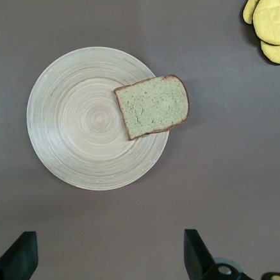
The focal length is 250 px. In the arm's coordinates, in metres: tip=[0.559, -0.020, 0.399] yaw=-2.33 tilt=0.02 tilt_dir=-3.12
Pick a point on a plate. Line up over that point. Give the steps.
Plate: pixel (77, 122)
Spot straight below the gripper: (121, 150)
Gap right in the picture ≈ -0.094 m
Gap up in the picture ≈ 0.066 m
Picture right, in the arm's axes = (cos(yaw), sin(yaw)) = (cos(-2.33), sin(-2.33)) = (-0.688, -0.725)
Picture up, in the arm's axes = (-sin(yaw), cos(yaw)) = (0.725, -0.688)
Move = gap right * picture right + gap up * picture up = -0.094 * (-0.688, -0.725) + 0.066 * (0.725, -0.688) = (0.113, 0.023) m
Goal = tip + move = (0.559, -0.020) + (0.113, 0.023) = (0.672, 0.003) m
Length of the move = sqrt(0.113^2 + 0.023^2) = 0.115 m
Lined up before moving (within 0.02 m)? 0.115 >= 0.02, so no
